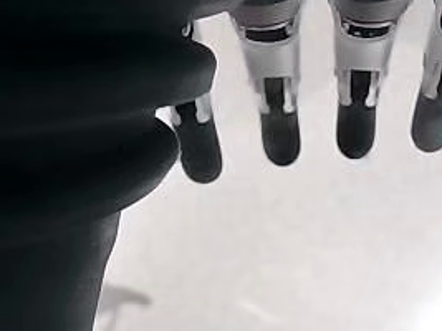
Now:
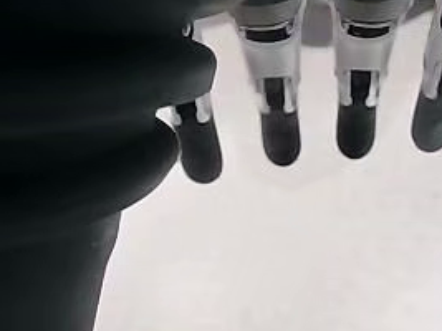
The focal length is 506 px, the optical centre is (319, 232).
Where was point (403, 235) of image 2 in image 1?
[328, 196]
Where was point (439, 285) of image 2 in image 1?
[356, 251]
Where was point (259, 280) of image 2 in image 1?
[171, 221]
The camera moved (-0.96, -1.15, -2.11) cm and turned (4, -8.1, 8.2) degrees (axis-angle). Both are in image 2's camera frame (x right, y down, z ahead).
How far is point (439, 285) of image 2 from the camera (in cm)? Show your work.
In image 1: (356, 251)
Lens distortion: small
Corrected for the turn = (356, 251) rotated by (-4, 8.1, -8.2) degrees = (434, 276)
Disparity in y = 276 - 285 = -9 px, too small to triangulate
Depth by eye ≈ 58.6 cm
